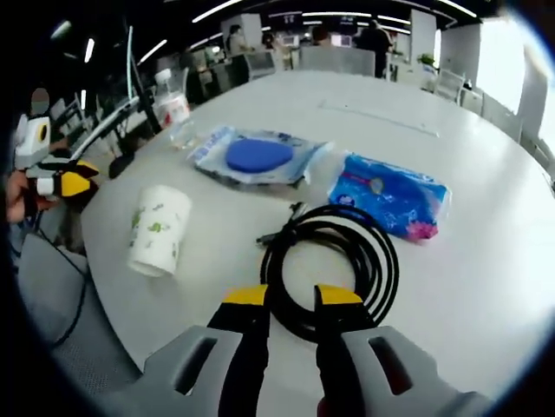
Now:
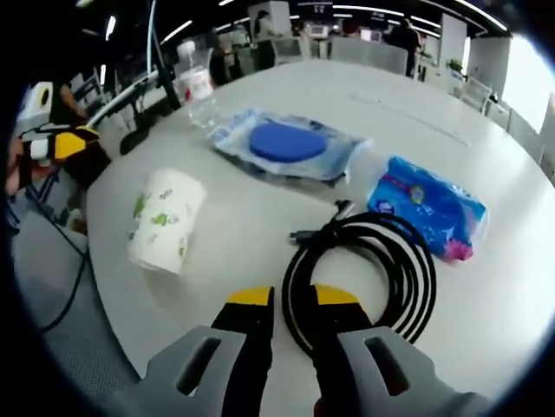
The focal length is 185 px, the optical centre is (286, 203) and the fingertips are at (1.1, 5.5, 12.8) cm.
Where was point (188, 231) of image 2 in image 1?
[179, 237]
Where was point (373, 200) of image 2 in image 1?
[334, 195]
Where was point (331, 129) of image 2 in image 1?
[297, 139]
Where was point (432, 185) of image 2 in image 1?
[389, 176]
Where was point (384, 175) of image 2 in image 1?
[343, 173]
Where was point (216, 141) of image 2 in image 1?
[196, 159]
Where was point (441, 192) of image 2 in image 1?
[400, 180]
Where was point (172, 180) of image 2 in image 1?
[162, 194]
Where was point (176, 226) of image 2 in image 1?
[168, 232]
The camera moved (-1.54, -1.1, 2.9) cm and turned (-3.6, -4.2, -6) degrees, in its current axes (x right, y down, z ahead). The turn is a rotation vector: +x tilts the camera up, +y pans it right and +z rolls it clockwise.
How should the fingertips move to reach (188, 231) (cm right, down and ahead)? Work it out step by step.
In image 1: (179, 237)
Lens distortion: large, but it has little effect on this depth
With the camera's turn undone = (179, 237) rotated by (3.6, 4.2, 6) degrees = (195, 214)
Parallax in y = 214 − 231 = -17 px
Pixels from centre = 214 − 203 = 11 px
Depth = (focal length × move down − pixels from centre × move ahead) / parallax = (185 × (-1.1) − 11 × 2.9) / (-17) = (-203.5 − 31.9) / (-17) = -235.4 / (-17) = 13.8 cm
Right of the camera ≈ -8.2 cm
Down from the camera ≈ 2.4 cm
Offset = (right, down, depth) − fingertips = (-8.2, 2.4, 13.8) − (1.1, 5.5, 12.8) = (-9.3, -3.1, 1.0) cm
Would closing now pinch that exact spot? no
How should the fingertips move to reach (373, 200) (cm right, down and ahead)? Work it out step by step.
In image 1: (334, 195)
Lens distortion: too large to triangulate
Depth by eye ≈ 16.2 cm
Right of the camera ≈ 8.3 cm
Down from the camera ≈ -0.3 cm
Offset = (right, down, depth) − fingertips = (8.3, -0.3, 16.2) − (1.1, 5.5, 12.8) = (7.2, -5.8, 3.4) cm
Would closing now pinch that exact spot? no
